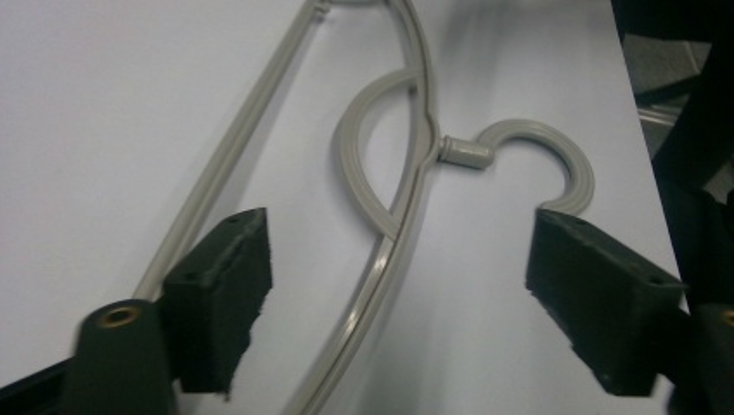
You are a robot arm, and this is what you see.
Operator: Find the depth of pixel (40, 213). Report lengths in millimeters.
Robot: approximately 175 mm
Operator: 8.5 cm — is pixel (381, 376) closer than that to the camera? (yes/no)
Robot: no
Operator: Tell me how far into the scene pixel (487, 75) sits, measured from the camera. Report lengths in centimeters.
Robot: approximately 25 cm
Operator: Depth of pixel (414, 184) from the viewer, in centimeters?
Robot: approximately 20 cm
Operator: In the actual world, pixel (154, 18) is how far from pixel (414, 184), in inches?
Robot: approximately 9 in
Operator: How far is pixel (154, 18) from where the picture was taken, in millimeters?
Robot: approximately 268 mm
